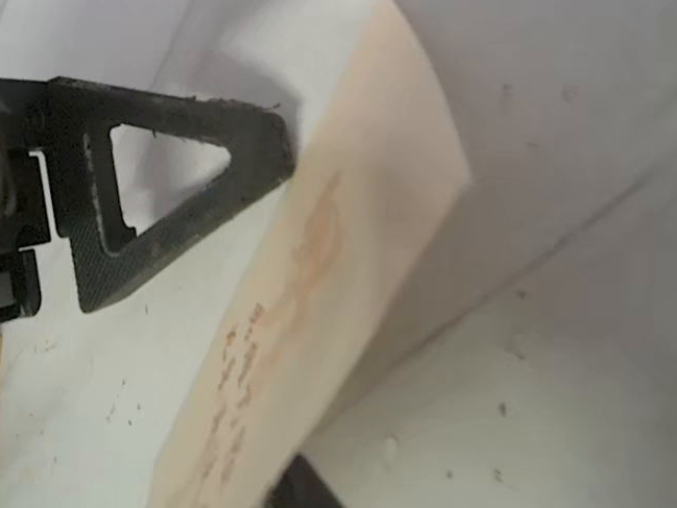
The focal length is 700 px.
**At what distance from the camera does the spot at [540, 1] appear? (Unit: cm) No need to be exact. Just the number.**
13

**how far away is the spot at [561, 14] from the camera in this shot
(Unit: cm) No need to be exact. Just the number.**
13

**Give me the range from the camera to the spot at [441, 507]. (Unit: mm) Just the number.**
144

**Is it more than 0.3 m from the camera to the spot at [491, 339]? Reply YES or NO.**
NO

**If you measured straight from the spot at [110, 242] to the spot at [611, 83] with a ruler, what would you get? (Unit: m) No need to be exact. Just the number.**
0.13

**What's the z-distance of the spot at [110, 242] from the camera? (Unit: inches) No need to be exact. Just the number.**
8

